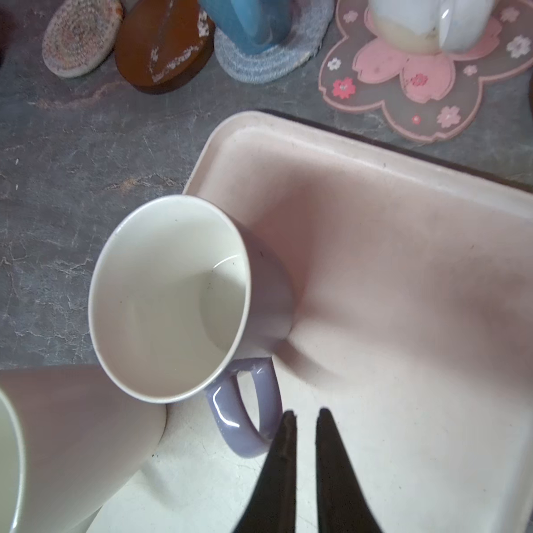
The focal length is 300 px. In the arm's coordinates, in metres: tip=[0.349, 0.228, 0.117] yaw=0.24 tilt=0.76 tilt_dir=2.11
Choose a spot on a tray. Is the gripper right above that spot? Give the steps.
Tray: pixel (450, 274)
Spot straight below the gripper: (347, 389)
Offset right in the picture ≈ 0.066 m
Offset up in the picture ≈ 0.065 m
Picture right, in the arm's axes = (cos(yaw), sin(yaw)) = (cos(0.24), sin(0.24)) = (0.971, 0.238)
Picture up, in the arm's axes = (-sin(yaw), cos(yaw)) = (-0.238, 0.971)
Move = offset right × picture right + offset up × picture up = 0.066 × (0.971, 0.238) + 0.065 × (-0.238, 0.971) = (0.049, 0.079) m
Target = tip + move = (0.349, 0.228) + (0.049, 0.079) = (0.398, 0.307) m
Length of the move = √(0.049² + 0.079²) = 0.093 m
Lined up (within 0.02 m)? 0.093 ≥ 0.02, so no
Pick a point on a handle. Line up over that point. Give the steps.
Handle: pixel (249, 441)
Spot straight below the gripper: (347, 389)
Offset right in the picture ≈ -0.034 m
Offset up in the picture ≈ -0.013 m
Picture right, in the arm's axes = (cos(yaw), sin(yaw)) = (cos(0.24), sin(0.24)) = (0.971, 0.238)
Picture up, in the arm's axes = (-sin(yaw), cos(yaw)) = (-0.238, 0.971)
Move = offset right × picture right + offset up × picture up = -0.034 × (0.971, 0.238) + (-0.013) × (-0.238, 0.971) = (-0.030, -0.021) m
Target = tip + move = (0.349, 0.228) + (-0.030, -0.021) = (0.319, 0.207) m
Length of the move = √((-0.030)² + (-0.021)²) = 0.037 m
Already lined up (within 0.02 m)? 0.037 ≥ 0.02, so no
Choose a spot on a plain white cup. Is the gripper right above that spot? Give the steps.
Plain white cup: pixel (219, 312)
Spot straight below the gripper: (347, 389)
Offset right in the picture ≈ -0.091 m
Offset up in the picture ≈ 0.047 m
Picture right, in the arm's axes = (cos(yaw), sin(yaw)) = (cos(0.24), sin(0.24)) = (0.971, 0.238)
Picture up, in the arm's axes = (-sin(yaw), cos(yaw)) = (-0.238, 0.971)
Move = offset right × picture right + offset up × picture up = -0.091 × (0.971, 0.238) + 0.047 × (-0.238, 0.971) = (-0.100, 0.024) m
Target = tip + move = (0.349, 0.228) + (-0.100, 0.024) = (0.249, 0.252) m
Length of the move = √((-0.100)² + 0.024²) = 0.103 m
Lined up (within 0.02 m)? 0.103 ≥ 0.02, so no
